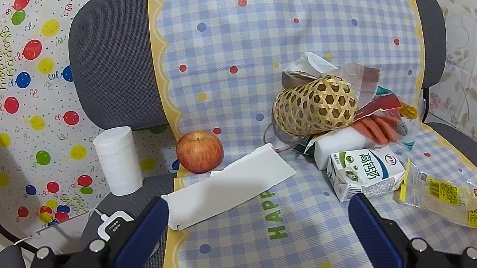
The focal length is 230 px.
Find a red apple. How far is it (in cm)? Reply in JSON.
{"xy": [198, 150], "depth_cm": 36.1}
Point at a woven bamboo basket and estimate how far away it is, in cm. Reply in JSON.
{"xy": [322, 106], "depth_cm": 26.6}
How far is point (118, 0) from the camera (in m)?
0.28
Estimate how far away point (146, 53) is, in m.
0.32
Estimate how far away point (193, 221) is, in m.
0.30
